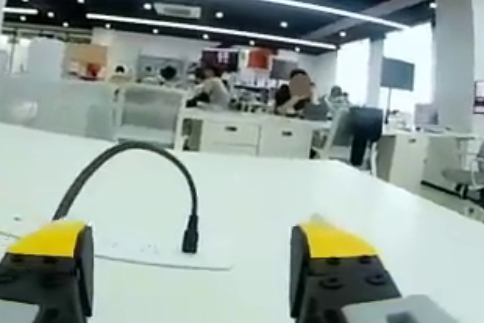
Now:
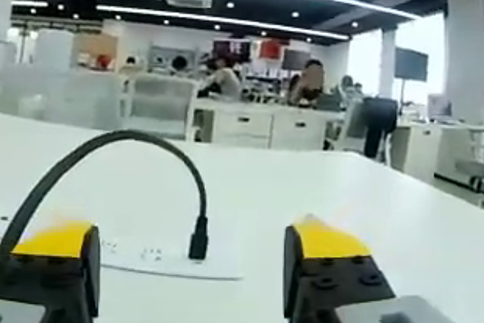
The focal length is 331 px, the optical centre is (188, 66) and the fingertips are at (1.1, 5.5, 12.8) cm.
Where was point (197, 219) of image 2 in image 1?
[189, 218]
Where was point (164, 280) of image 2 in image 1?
[159, 270]
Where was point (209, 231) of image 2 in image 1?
[200, 228]
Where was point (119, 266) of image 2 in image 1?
[116, 257]
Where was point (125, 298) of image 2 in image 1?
[123, 287]
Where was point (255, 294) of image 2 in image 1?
[245, 284]
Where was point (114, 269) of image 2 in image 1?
[111, 260]
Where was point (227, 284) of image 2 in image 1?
[217, 274]
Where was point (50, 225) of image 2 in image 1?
[45, 225]
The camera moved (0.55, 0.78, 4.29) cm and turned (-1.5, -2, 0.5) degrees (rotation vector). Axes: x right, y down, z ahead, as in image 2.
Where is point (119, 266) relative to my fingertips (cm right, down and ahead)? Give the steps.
In image 1: (116, 257)
Lens distortion: significant, but it mostly cancels in the depth
With the camera's turn undone = (116, 257) rotated by (1.5, 2, -0.5) degrees = (131, 245)
Parallax in y = 245 − 266 = -21 px
Pixels from centre = 245 − 66 = 179 px
Depth = (focal length × move down − pixels from centre × move ahead) ÷ parallax = (331 × 0.78 − 179 × 4.29) ÷ (-21) = (258.18 − 767.91) ÷ (-21) = -509.73 ÷ (-21) = 24.3 cm
Right of the camera ≈ -5.9 cm
Down from the camera ≈ 17.1 cm
From the fingertips = (right, down, depth) − fingertips = (-5.9, 17.1, 24.3) − (1.1, 5.5, 12.8) = (-7.0, 11.6, 11.5) cm
Is that point where the fingertips would close? no
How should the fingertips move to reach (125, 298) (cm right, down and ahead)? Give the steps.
In image 1: (123, 287)
Lens distortion: too large to triangulate
Depth by eye ≈ 20.2 cm
Right of the camera ≈ -4.7 cm
Down from the camera ≈ 17.5 cm
From the fingertips = (right, down, depth) − fingertips = (-4.7, 17.5, 20.2) − (1.1, 5.5, 12.8) = (-5.8, 12.0, 7.4) cm
Is that point where the fingertips would close? no
